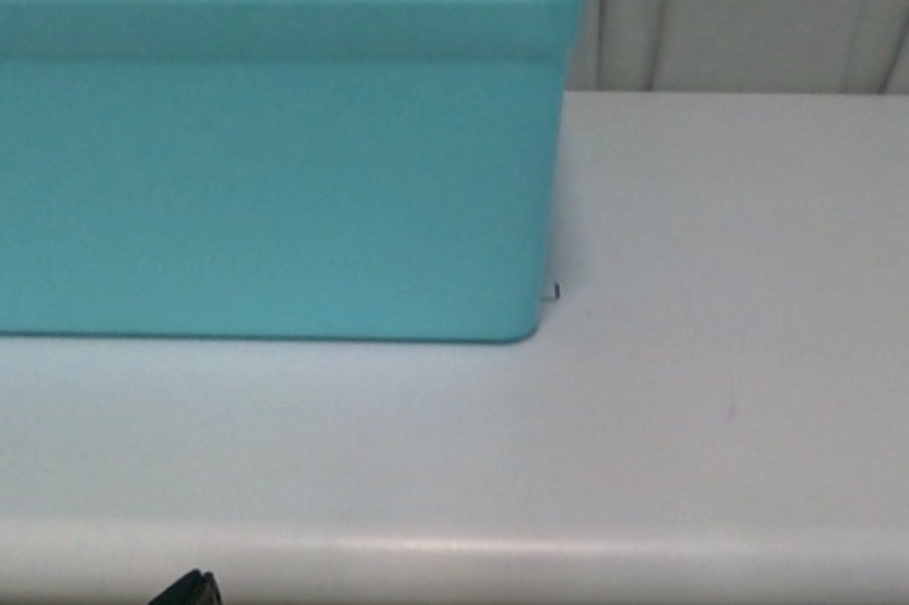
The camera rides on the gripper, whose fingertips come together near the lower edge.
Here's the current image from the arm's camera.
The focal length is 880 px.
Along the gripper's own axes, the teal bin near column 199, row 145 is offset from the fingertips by 10 cm left, 0 cm up and 20 cm forward.
